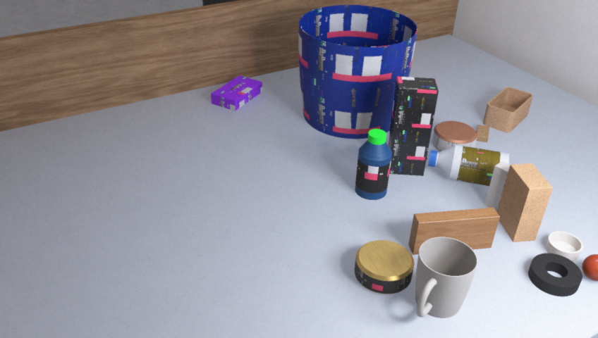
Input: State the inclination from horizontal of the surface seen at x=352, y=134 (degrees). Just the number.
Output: 82
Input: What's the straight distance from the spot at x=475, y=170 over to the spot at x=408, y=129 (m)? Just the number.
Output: 0.139
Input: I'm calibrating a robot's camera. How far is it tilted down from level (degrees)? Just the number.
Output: 34
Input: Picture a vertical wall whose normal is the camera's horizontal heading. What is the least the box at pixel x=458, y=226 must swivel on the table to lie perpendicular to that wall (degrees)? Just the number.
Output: 80
